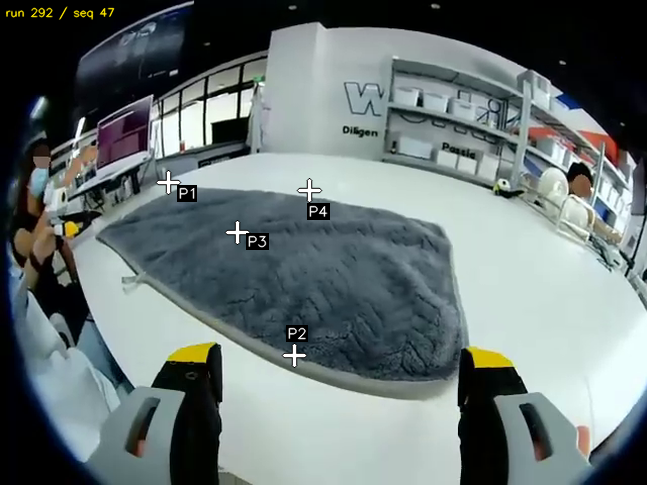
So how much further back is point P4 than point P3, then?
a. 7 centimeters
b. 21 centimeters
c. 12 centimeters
b
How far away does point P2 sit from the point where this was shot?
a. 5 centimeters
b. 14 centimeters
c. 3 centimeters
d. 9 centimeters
b
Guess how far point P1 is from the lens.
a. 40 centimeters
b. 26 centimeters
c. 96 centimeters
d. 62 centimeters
d
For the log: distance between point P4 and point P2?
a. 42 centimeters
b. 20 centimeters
a
